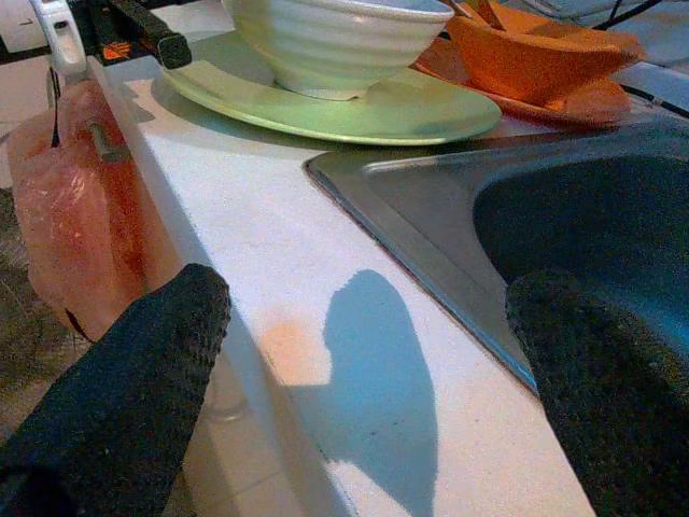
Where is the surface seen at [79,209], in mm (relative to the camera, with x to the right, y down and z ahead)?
(-268, -43, 436)

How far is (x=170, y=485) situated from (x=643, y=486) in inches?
2.88

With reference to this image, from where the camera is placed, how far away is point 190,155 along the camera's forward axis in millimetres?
213

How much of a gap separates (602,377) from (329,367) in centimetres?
7.4

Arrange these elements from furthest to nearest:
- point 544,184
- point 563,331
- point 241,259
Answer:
1. point 544,184
2. point 241,259
3. point 563,331

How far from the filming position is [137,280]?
1.691ft

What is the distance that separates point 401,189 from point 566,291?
14.3 centimetres

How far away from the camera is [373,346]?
136mm

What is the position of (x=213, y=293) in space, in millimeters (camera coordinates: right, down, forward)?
(-28, 9, 92)

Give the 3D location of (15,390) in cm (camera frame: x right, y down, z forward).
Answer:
(-57.9, 24.4, 75.9)

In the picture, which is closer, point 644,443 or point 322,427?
point 644,443

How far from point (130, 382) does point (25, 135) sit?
2.001 feet

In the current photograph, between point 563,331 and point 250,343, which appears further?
point 250,343

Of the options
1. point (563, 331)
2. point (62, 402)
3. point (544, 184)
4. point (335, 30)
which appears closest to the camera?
point (62, 402)

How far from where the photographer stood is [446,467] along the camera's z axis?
10.7cm

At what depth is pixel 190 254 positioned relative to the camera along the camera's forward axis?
18.0cm

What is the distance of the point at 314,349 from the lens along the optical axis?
131 millimetres

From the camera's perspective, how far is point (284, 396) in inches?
4.65

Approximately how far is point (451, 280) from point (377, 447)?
75 millimetres

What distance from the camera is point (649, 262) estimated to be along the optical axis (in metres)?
0.403

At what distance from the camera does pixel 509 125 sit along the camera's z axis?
0.339 meters

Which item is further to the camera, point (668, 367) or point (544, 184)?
point (544, 184)

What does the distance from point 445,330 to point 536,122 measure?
277mm
